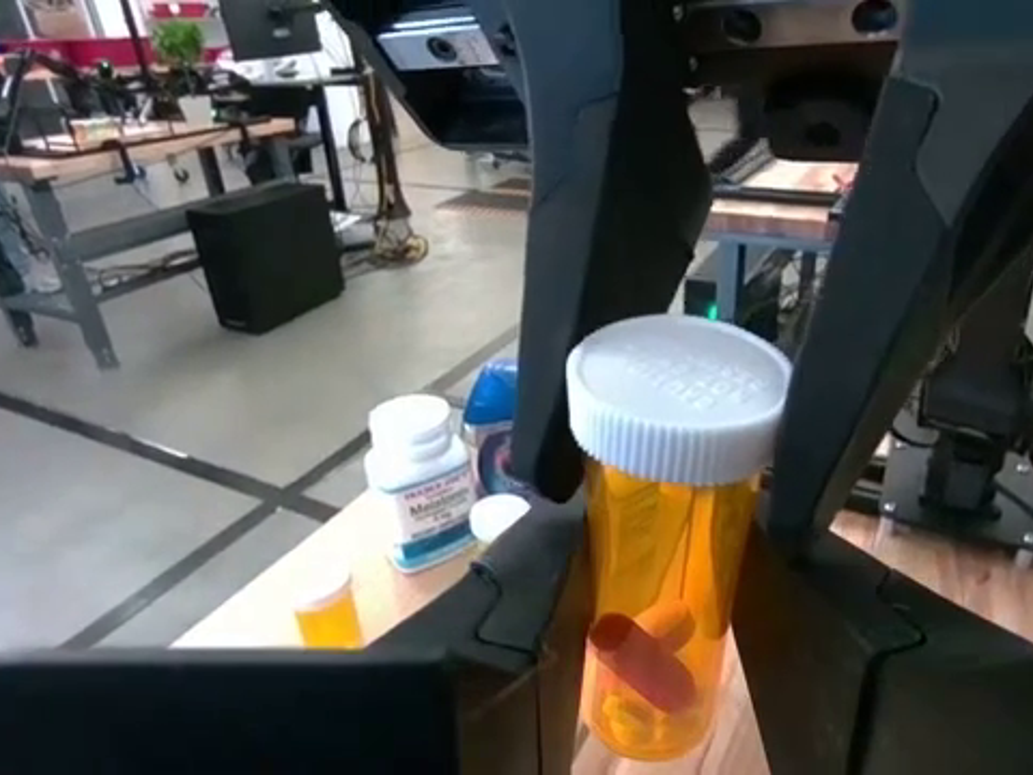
[request] Looking at the white bottle at (420, 487), how wide is it? No need to be exact.
[reply] Looks like 5 centimeters.
[request] How long is the white bottle at (420, 487) at its longest point? No need to be exact.
[reply] 9 centimeters end to end.
[request] How far back from the lens is the orange medicine bottle at (674, 377)? No need to be exact.
[reply] Estimated at 8 centimeters.
